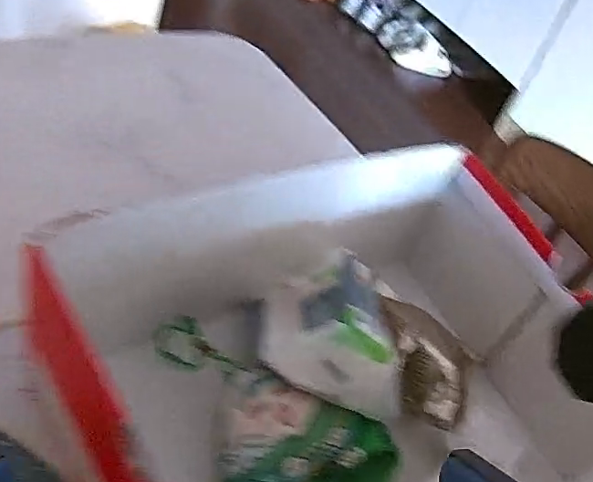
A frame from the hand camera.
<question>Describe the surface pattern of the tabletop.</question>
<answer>The tabletop is pale with faint grey, marble-like veining.</answer>
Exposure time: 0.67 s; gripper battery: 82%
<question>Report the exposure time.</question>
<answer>The exposure time is 0.67 s.</answer>
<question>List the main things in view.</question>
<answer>There is a red and white box holding a white packet, a green packet and a brown item, along with a pale table, a dark floor and part of a wooden chair.</answer>
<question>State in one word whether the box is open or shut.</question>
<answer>Open</answer>
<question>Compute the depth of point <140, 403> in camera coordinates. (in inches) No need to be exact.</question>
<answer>14 inches</answer>
